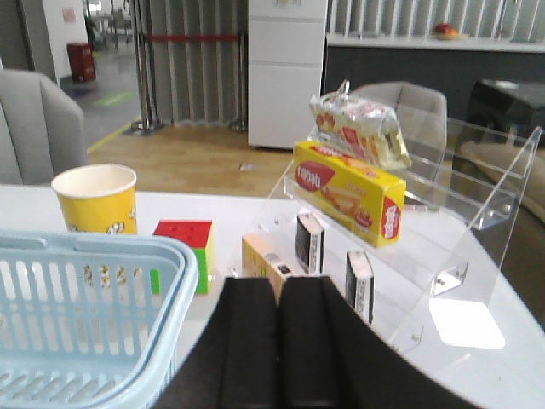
<question>Given 500 millimetres, is point (255, 274) nearer the camera than that? (yes/no)</question>
<answer>No</answer>
<question>If I drew a straight line from point (255, 274) to point (233, 166), how long would it be? Tell me briefly.</question>
<answer>Roughly 2613 millimetres in a straight line.</answer>
<question>Can you tell how far point (67, 238) is from the camera? Tell me briefly.</question>
<answer>468 millimetres or so.</answer>
<question>Is point (233, 166) more than 4000 millimetres from where the picture was taken? (yes/no)</question>
<answer>No</answer>
<question>For this image, determine the depth of point (157, 210). Tell me briefly.</question>
<answer>Somewhere near 923 millimetres.</answer>
